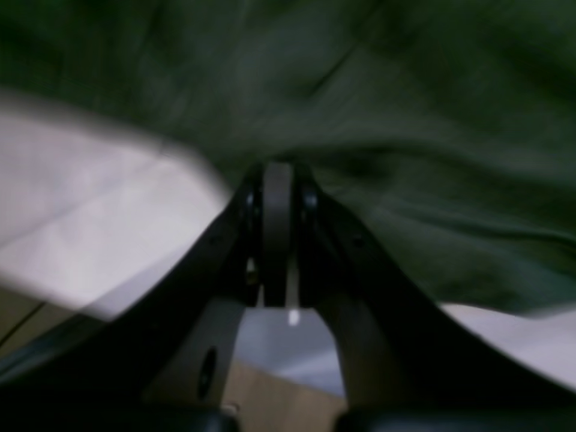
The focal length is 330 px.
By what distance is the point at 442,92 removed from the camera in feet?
0.461

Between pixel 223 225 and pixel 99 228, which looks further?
pixel 99 228

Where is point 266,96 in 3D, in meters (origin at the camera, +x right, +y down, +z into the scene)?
(-0.010, -0.055, 0.151)

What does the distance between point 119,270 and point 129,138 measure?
76mm

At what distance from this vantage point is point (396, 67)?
14.0 cm

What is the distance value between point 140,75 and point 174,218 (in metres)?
0.072

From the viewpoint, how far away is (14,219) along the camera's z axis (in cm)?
19.1

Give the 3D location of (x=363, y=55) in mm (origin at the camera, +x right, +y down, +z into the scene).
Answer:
(33, -69, 142)

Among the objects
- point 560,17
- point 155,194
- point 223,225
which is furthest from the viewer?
point 155,194

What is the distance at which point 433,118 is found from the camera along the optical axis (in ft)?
0.469

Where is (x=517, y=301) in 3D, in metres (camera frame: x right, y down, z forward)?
(0.112, 0.042, 0.161)

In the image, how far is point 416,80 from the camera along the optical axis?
14.0 centimetres

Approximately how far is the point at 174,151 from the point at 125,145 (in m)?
0.027

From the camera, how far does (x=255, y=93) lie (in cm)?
15.1

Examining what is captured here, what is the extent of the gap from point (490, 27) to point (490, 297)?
0.121m

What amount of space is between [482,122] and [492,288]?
0.260 ft

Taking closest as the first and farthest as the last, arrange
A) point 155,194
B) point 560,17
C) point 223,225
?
point 223,225 → point 560,17 → point 155,194

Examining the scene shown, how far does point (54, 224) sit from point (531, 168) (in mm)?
246

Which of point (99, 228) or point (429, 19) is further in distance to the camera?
point (99, 228)

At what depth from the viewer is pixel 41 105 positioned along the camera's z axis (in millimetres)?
169

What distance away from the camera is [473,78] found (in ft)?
0.453

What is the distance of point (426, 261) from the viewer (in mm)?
160

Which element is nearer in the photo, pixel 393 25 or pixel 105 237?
pixel 393 25
